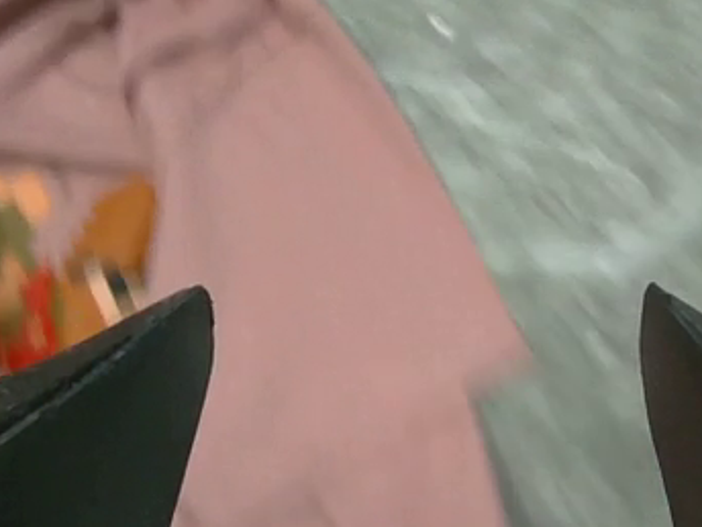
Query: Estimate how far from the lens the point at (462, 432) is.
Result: 0.377 m
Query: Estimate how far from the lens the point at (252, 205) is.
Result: 0.392 m
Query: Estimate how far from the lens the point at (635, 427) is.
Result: 0.376 m
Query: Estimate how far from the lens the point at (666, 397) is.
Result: 0.126 m
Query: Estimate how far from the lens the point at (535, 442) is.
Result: 0.377 m
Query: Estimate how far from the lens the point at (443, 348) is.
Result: 0.381 m
